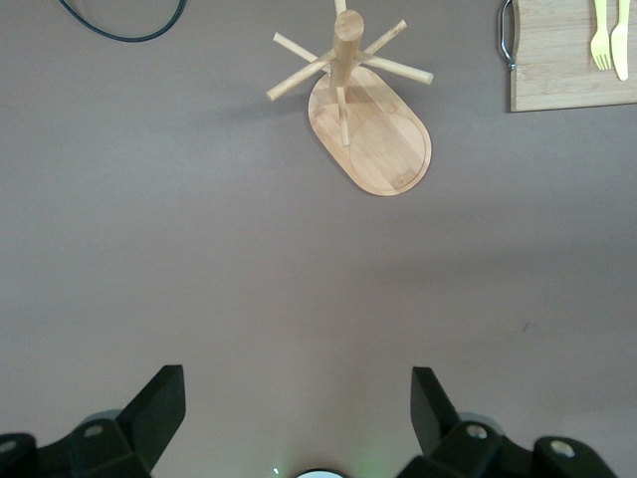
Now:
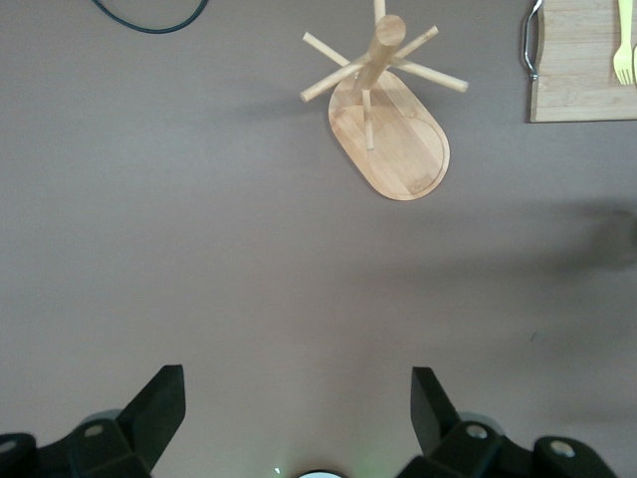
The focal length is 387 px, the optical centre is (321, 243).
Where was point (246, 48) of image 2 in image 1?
[223, 52]
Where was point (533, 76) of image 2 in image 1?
[511, 65]
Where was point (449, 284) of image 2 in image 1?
[438, 277]
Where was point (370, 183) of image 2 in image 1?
[353, 180]
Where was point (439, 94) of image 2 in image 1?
[418, 88]
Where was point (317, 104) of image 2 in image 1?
[296, 103]
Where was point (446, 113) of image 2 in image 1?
[426, 106]
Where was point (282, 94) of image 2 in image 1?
[261, 95]
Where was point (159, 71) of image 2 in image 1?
[139, 78]
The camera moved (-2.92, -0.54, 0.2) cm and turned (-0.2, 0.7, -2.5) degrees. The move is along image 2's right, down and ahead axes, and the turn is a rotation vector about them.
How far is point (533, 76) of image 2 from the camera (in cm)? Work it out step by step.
Match in image 1: (511, 65)
Lens distortion: small
With the camera's turn undone = (511, 65) rotated by (0.2, -0.7, 2.5) degrees = (513, 73)
Parallax in x = 513 - 533 = -20 px
Pixels from centre = 513 - 321 = 192 px
Depth = (focal length × move right - pixels from centre × move ahead) / parallax = (387 × (-2.92) - 192 × 0.2) / (-20) = (-1130.04 - 38.4) / (-20) = -1168.44 / (-20) = 58.4 cm
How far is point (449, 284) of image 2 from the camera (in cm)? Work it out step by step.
Match in image 1: (438, 277)
Lens distortion: small
With the camera's turn undone = (438, 277) rotated by (0.2, -0.7, 2.5) degrees = (431, 280)
Parallax in x = 431 - 449 = -18 px
Pixels from centre = 431 - 321 = 110 px
Depth = (focal length × move right - pixels from centre × move ahead) / parallax = (387 × (-2.92) - 110 × 0.2) / (-18) = (-1130.04 - 22) / (-18) = -1152.04 / (-18) = 64.0 cm
